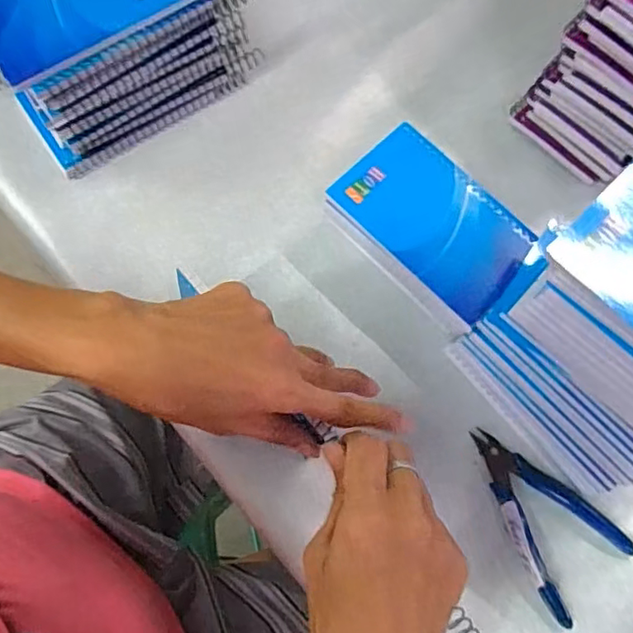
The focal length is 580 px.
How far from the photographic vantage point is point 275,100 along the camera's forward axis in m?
0.47

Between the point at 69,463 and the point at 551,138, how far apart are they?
1.575 ft

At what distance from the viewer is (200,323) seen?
0.28m

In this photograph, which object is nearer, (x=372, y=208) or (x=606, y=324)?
(x=606, y=324)

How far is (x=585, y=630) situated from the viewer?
1.171 ft

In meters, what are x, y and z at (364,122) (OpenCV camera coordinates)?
(0.035, -0.148, 0.467)

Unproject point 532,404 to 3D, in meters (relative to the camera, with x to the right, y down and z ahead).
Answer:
(0.138, 0.058, 0.380)

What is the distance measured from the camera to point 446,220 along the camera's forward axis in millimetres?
394

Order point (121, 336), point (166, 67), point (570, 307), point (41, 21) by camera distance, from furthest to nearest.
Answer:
point (166, 67) > point (41, 21) > point (570, 307) > point (121, 336)

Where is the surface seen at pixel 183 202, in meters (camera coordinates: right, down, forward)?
(-0.100, -0.083, 0.430)

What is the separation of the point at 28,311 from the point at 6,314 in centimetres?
1.1

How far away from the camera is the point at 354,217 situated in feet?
1.29

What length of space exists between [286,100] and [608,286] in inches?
11.53

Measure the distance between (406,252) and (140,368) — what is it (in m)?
0.20

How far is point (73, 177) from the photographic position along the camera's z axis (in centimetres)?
43.1

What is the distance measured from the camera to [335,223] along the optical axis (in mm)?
438

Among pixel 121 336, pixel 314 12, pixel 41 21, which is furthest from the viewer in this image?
pixel 314 12

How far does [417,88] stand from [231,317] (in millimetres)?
289

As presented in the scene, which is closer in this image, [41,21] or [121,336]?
[121,336]

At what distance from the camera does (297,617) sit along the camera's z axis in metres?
0.50

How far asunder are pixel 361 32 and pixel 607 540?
16.78 inches

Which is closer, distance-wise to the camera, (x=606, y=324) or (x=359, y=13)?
(x=606, y=324)

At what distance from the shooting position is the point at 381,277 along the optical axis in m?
0.43
